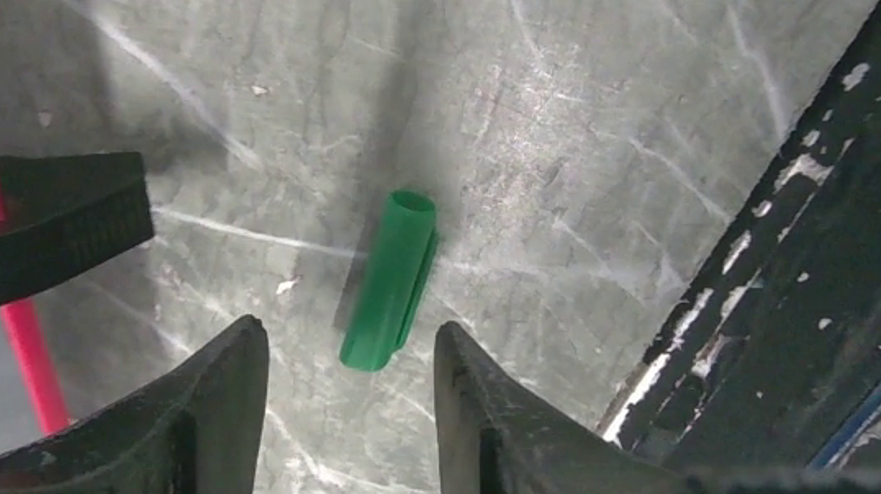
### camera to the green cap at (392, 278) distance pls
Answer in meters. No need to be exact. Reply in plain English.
The distance from the camera to the green cap at (392, 278) comes out to 0.16 meters.

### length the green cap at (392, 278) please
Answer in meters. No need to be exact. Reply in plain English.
The estimated length of the green cap at (392, 278) is 0.04 meters.

